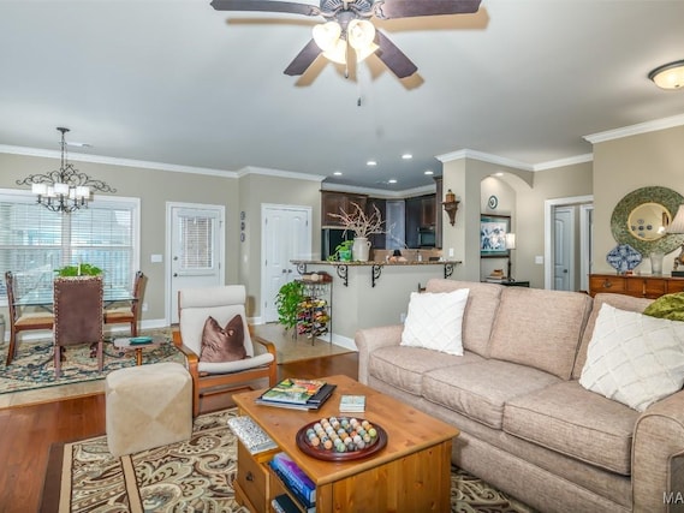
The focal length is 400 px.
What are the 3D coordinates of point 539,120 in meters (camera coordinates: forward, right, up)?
(4.11, 2.05, 1.41)

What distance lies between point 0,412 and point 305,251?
15.6 feet

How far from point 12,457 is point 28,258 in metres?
4.14

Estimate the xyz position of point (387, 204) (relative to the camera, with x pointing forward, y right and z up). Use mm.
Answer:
(8790, 1010, 1133)

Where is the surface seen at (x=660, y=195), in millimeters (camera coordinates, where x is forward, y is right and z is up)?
(4008, 3264, 628)

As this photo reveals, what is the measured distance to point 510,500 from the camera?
6.36 ft

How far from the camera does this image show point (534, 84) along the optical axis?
3239 mm

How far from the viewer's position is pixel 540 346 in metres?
2.40

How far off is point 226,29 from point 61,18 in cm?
96

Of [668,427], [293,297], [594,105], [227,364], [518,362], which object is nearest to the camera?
[668,427]

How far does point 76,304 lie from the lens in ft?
13.0

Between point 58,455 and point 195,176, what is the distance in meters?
5.01

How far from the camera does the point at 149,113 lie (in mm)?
4074

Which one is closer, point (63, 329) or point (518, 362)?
point (518, 362)

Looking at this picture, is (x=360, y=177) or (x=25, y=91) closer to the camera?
(x=25, y=91)

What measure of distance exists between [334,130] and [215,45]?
6.54 feet

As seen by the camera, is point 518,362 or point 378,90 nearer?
point 518,362

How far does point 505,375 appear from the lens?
7.46ft

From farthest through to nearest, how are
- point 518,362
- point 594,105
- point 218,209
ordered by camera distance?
1. point 218,209
2. point 594,105
3. point 518,362

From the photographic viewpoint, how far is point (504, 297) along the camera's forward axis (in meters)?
2.78

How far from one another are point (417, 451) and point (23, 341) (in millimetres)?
5945

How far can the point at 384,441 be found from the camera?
1569 millimetres

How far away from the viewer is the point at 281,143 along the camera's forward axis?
5143 millimetres
